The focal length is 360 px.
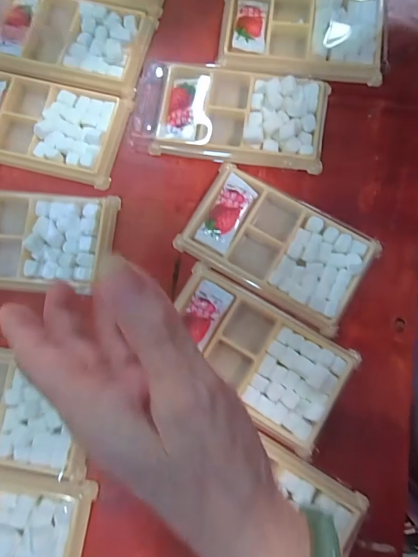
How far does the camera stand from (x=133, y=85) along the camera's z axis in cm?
30.6

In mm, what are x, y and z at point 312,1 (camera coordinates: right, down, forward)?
(88, -234, 300)

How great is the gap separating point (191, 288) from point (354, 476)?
175mm

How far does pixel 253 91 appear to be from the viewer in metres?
0.29

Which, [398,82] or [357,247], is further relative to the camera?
[398,82]

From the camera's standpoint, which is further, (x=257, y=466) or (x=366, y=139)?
(x=366, y=139)

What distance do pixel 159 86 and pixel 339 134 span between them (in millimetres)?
154

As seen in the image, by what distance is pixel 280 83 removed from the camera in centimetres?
28.4

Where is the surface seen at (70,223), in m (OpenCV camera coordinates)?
(-0.105, -0.042, 0.281)

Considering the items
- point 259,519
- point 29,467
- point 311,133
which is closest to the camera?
point 259,519

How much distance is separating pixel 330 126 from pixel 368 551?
12.25 inches

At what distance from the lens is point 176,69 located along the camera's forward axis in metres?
0.30

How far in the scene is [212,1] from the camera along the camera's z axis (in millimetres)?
329

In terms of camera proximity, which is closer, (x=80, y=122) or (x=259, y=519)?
(x=259, y=519)

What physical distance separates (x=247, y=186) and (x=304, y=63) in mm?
117

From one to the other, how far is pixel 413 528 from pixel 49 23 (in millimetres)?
585

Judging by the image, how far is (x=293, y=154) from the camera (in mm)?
277

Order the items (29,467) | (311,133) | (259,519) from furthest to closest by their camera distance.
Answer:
(311,133)
(29,467)
(259,519)

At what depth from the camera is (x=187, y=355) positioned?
12.8 cm

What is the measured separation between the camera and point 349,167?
283mm

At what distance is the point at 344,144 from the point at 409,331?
0.511 ft

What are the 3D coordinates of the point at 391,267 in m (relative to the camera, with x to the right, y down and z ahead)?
(0.138, -0.008, 0.266)

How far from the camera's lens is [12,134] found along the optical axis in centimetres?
29.9
